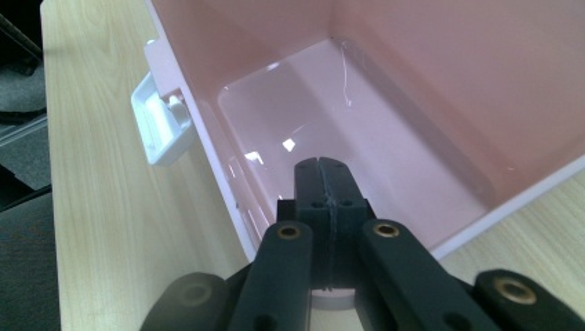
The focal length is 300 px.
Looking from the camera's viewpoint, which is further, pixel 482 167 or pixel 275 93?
pixel 275 93

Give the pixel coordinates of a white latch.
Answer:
(160, 127)

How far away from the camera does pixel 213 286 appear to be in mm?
57

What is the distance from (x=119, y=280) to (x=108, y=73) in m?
0.21

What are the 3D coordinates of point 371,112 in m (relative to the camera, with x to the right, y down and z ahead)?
(0.065, -0.043, 0.243)

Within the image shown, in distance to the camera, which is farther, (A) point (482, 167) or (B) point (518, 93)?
(A) point (482, 167)

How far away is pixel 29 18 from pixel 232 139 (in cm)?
121.2

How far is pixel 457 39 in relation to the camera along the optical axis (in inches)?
7.77

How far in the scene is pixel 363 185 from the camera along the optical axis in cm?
21.7

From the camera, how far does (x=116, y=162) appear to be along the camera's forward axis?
0.26 m

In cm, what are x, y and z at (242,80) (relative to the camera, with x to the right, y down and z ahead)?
(-4.5, -7.5, 26.8)

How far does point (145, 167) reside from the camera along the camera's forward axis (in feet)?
0.82

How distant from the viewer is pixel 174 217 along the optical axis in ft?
0.74

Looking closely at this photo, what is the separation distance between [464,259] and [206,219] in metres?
0.18

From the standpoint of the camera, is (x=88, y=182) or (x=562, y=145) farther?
(x=88, y=182)

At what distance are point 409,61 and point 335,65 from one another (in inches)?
2.42

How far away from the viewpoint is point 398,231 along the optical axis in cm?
7.1

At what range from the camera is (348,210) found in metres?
0.08
